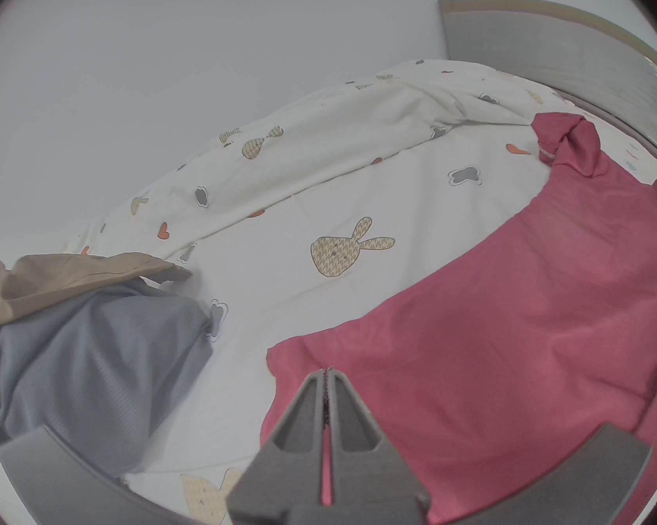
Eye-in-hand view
Q: Is point (366, 241) in front of point (243, 110), as seen from the camera?
[A] Yes
[B] No
A: A
Q: Measure point (320, 167) to point (245, 111), straight line.
[A] 54.8 cm
[B] 30.9 cm
A: A
Q: Not the pixel distance, the real one: how far is point (417, 144) from point (303, 183)?
[A] 31.2 cm
[B] 20.1 cm
[C] 12.9 cm
[D] 8.3 cm
A: B
Q: What's the camera-distance offset of point (245, 111) beyond point (417, 144)?
[A] 9.5 cm
[B] 28.7 cm
[C] 16.5 cm
A: B
Q: What's the distance to point (320, 167) from the camera position?
[A] 14.8 cm
[B] 30.4 cm
A: B
